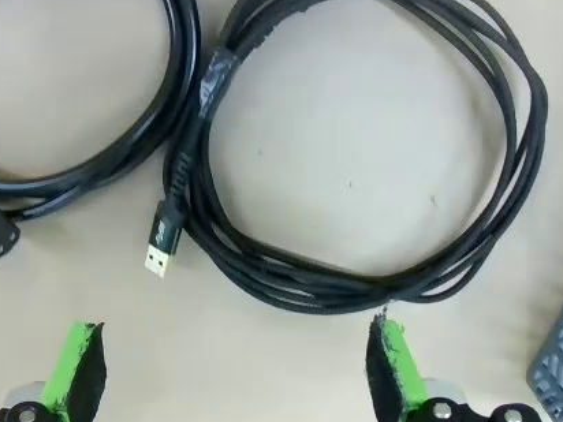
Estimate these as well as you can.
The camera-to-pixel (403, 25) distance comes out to 21.5 cm.
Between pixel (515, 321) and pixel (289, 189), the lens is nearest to pixel (289, 189).
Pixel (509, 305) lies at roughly 26.6 cm from the camera.
